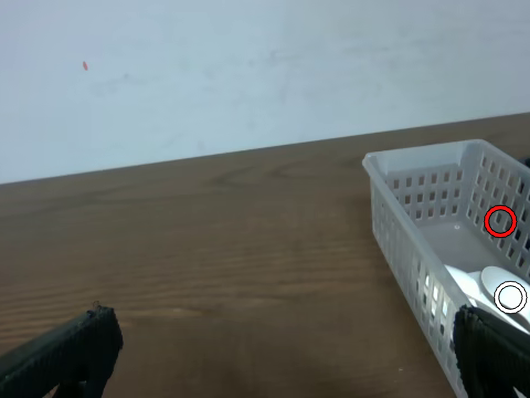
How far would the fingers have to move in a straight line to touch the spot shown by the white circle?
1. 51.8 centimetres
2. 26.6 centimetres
2. 26.6 centimetres
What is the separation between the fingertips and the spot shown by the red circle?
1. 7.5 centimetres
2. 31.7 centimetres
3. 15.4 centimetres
2. 31.7 centimetres
